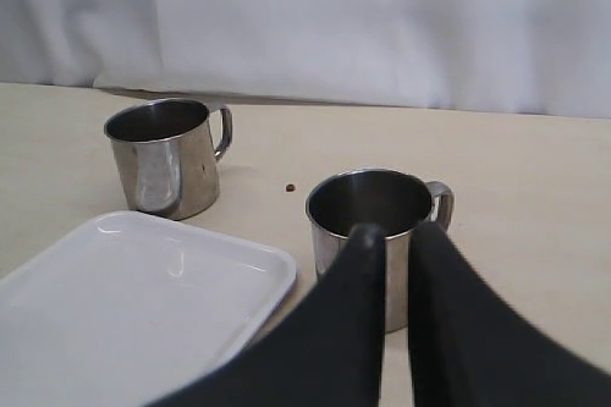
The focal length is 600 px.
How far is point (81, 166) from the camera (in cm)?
61.6
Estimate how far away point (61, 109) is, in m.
0.752
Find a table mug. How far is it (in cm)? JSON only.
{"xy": [165, 154], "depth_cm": 49.8}
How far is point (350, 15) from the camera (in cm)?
68.4
